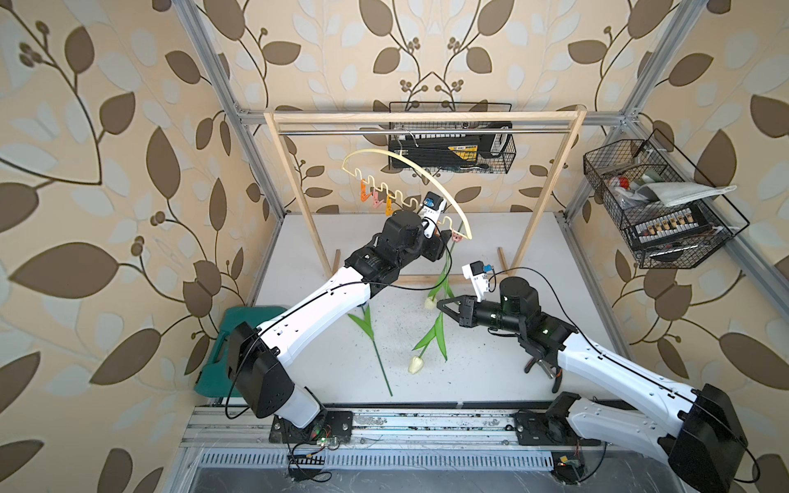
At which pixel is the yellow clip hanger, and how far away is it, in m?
(367, 184), 0.796 m
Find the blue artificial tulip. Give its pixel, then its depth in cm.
(365, 322), 92.5 cm
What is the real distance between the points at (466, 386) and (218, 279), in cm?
77.5
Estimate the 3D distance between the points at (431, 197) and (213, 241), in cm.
66.0
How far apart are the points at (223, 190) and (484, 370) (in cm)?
92.6
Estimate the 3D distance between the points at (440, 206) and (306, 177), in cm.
68.9
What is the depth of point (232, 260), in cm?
95.6
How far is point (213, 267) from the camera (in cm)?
86.8
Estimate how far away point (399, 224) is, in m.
0.537
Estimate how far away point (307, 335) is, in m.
0.457
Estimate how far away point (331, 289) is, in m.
0.495
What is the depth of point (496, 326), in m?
0.646
